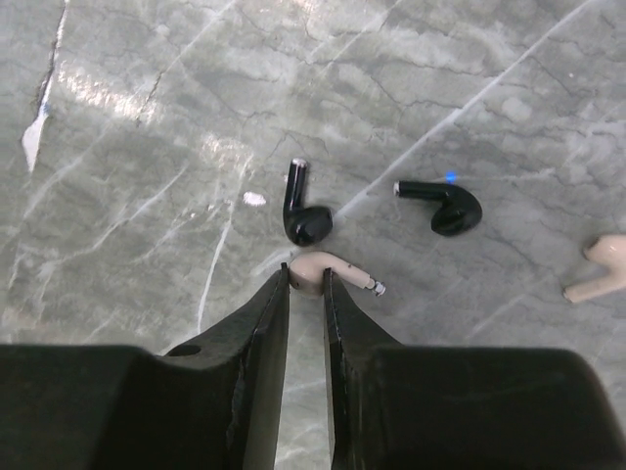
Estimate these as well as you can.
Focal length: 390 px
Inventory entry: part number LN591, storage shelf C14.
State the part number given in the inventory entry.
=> The part number is LN591.
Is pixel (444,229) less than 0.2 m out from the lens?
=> Yes.
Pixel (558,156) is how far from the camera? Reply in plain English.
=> In camera coordinates, pixel (558,156) has a depth of 0.135 m.
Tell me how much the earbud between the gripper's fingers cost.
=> Can't tell from the photo.
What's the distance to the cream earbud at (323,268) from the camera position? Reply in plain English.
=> The distance from the camera to the cream earbud at (323,268) is 0.145 m.
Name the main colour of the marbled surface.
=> Grey.
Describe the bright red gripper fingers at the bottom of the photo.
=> The gripper fingers are black, not bright red.
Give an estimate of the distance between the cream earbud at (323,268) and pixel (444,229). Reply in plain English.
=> The distance of the cream earbud at (323,268) from pixel (444,229) is about 0.047 m.
